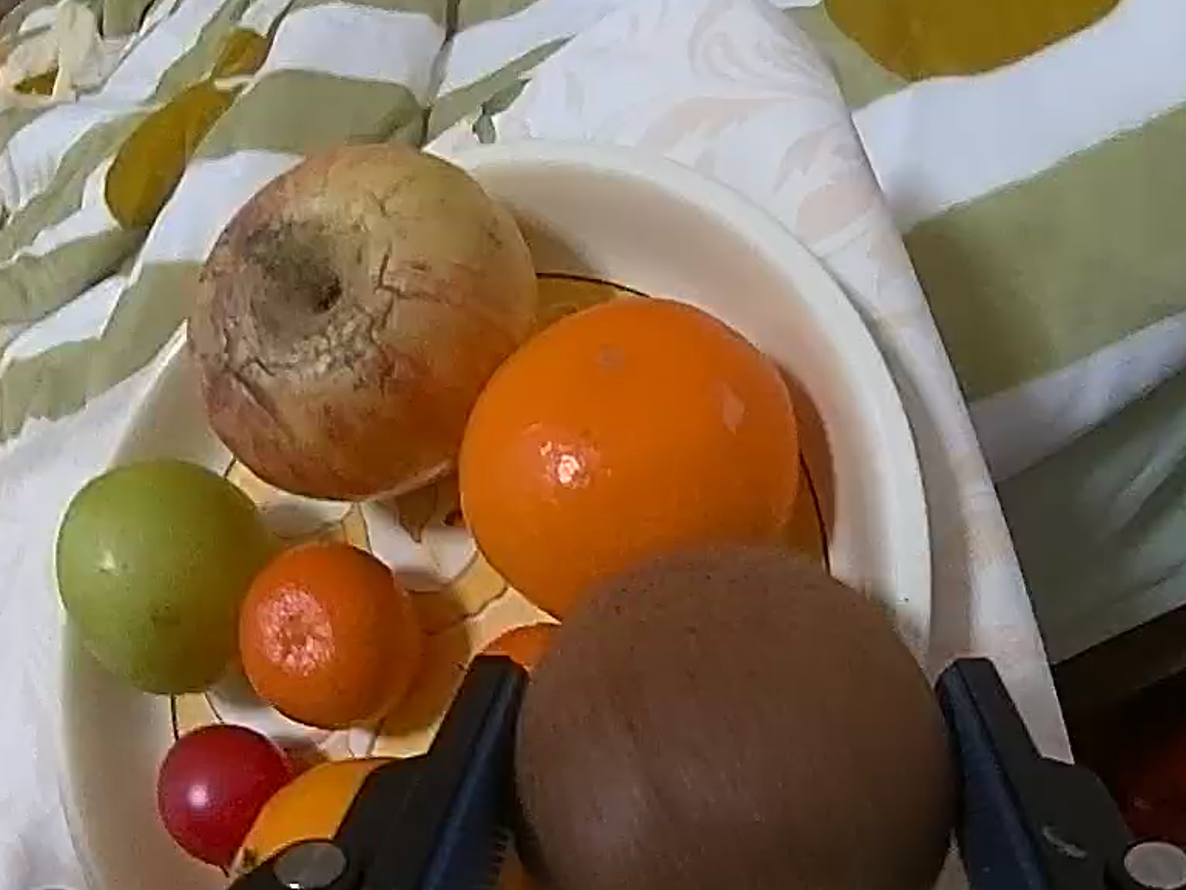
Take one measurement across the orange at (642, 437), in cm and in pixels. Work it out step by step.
Physical span ≈ 5.8 cm
Edges: (462, 499), (787, 389)
Apparent span = sqrt((787 - 462)^2 + (499 - 389)^2) = 343 px
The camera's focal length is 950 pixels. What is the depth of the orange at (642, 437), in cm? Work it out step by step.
Depth = focal length * physical span / apparent span = 950 * 5.8 / 343 = 16.1 cm
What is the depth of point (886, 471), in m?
0.147
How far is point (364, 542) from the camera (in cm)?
20.5
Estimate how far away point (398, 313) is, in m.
0.157
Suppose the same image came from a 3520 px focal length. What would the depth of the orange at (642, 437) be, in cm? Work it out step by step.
Depth = focal length * physical span / apparent span = 3520 * 5.8 / 343 = 59.5 cm
